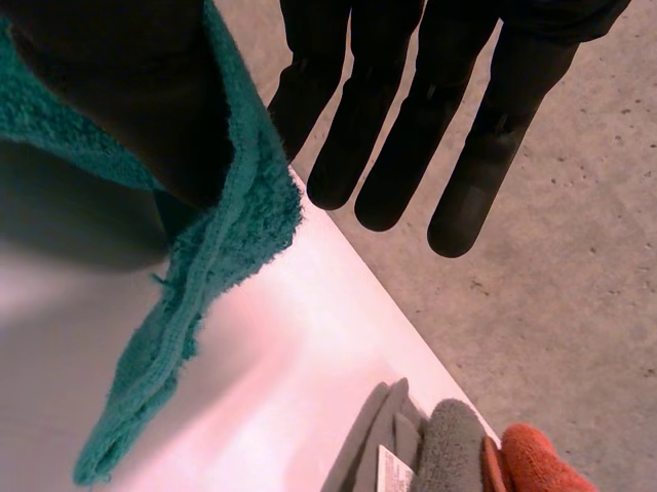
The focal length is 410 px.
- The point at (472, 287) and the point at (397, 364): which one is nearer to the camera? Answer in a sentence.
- The point at (397, 364) is closest.
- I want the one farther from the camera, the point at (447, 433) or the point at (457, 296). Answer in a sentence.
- The point at (457, 296), it's more distant.
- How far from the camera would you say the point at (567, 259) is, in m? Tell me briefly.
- Approximately 0.512m.
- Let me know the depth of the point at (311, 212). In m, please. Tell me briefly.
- Close to 0.551m.
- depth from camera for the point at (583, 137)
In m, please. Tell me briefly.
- Depth: 0.489m.
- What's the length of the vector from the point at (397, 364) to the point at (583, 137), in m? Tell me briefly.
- Approximately 0.355m.
